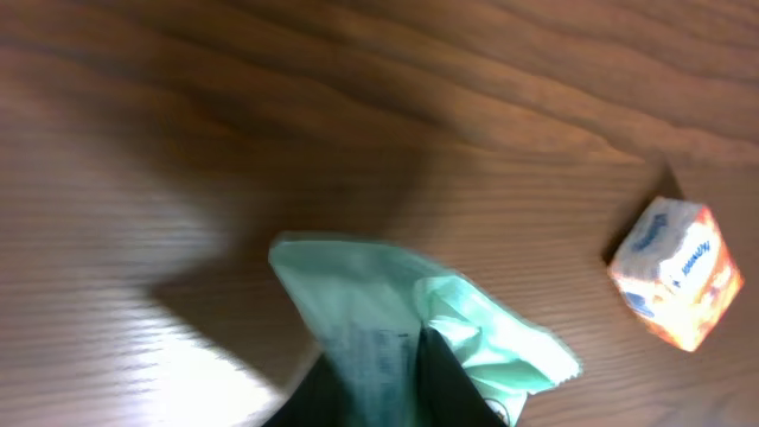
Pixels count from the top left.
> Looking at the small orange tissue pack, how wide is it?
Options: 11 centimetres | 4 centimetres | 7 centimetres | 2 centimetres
7 centimetres
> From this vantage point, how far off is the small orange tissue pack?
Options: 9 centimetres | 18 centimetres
18 centimetres
